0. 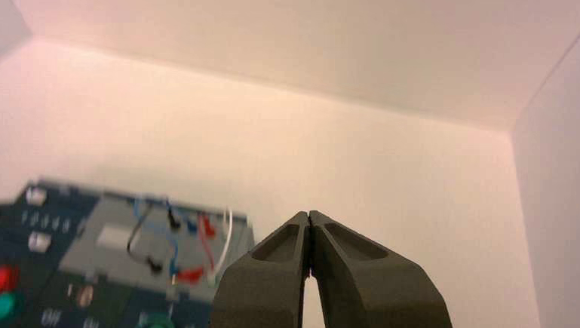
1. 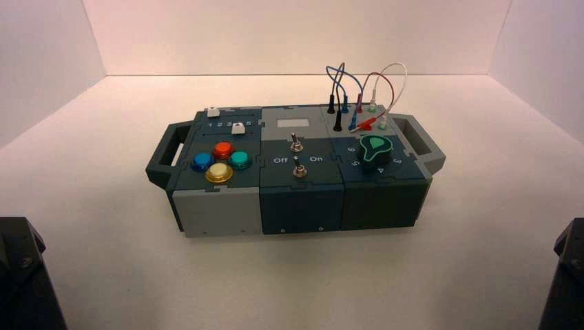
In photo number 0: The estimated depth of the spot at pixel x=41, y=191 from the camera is 0.429m.
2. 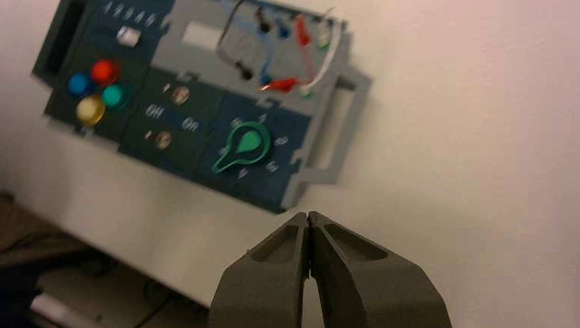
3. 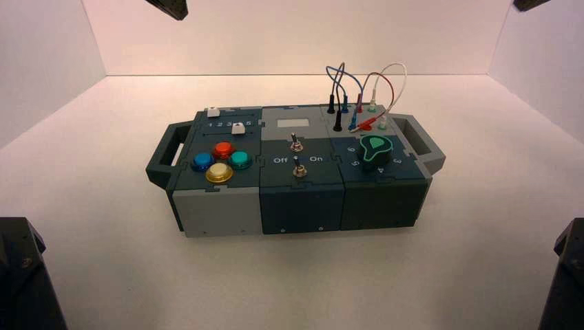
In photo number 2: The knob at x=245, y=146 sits 0.324m from the camera.
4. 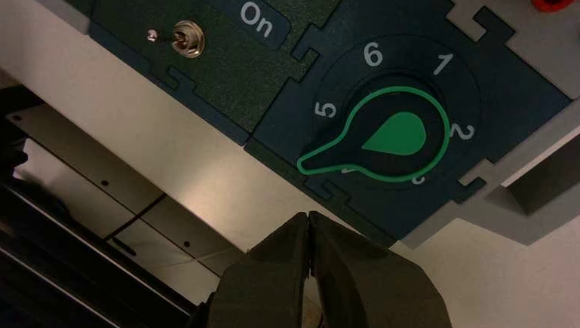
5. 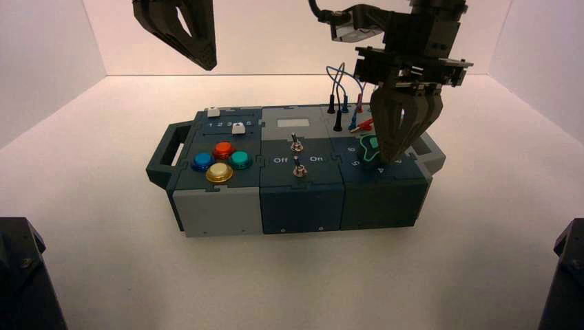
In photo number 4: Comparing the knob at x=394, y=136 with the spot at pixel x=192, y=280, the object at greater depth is the spot at pixel x=192, y=280.
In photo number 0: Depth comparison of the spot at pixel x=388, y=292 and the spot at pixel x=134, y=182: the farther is the spot at pixel x=134, y=182.
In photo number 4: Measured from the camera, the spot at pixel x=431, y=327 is 0.069m away.
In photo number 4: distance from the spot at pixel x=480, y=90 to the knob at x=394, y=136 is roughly 0.043m
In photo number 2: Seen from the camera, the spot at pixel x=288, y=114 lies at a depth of 0.342m.
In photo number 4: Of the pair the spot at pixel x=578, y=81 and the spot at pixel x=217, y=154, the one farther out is the spot at pixel x=217, y=154.
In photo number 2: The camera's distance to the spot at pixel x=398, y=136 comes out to 0.406m.
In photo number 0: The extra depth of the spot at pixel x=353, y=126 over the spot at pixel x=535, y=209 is 0.136m.
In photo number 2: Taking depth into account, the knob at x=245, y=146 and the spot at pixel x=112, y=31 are 0.226m apart.
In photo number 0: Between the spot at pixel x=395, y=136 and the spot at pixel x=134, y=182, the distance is 0.479m.
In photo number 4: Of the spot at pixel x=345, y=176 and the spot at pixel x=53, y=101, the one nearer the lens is the spot at pixel x=345, y=176.
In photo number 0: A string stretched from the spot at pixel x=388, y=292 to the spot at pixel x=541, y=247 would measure 0.527m.
